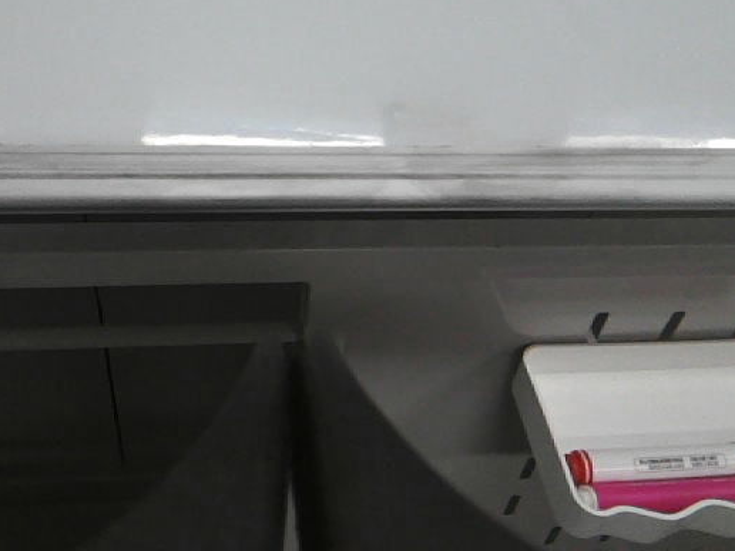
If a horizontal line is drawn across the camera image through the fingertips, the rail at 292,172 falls above it.
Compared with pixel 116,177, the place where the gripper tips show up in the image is lower.
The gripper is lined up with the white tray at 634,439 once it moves 0.164 m right and 0.159 m down.
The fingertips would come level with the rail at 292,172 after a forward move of 0.121 m.
